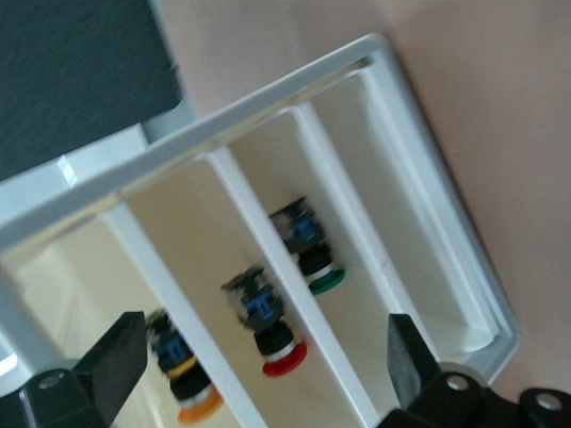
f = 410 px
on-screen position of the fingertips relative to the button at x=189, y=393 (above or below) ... Above.
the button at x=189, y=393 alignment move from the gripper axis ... 61 mm left, then 92 mm down.
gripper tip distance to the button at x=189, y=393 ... 154 mm.
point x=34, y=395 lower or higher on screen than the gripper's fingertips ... Lower.
